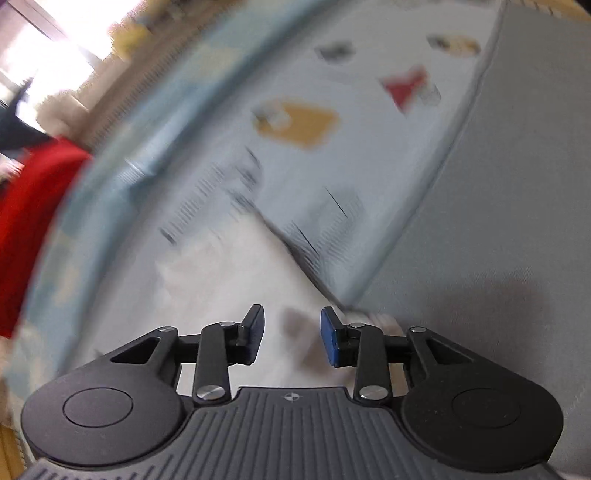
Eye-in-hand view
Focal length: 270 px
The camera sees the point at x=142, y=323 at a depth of thirty-two centimetres.
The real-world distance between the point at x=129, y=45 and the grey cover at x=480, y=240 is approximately one hundred twenty-five centimetres.
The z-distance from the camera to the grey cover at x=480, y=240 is eighteen centimetres.
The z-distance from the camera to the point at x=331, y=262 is twenty-three centimetres.
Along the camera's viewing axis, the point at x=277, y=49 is forty-five centimetres out.
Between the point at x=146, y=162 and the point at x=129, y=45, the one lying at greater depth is the point at x=129, y=45.
